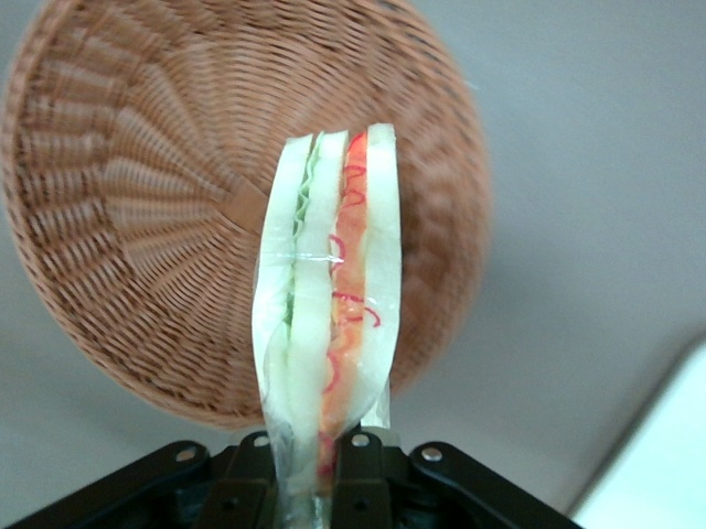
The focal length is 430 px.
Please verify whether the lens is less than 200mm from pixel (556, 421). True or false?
false
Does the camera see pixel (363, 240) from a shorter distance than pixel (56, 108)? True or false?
true
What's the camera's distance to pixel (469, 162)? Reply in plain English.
Depth: 220mm.
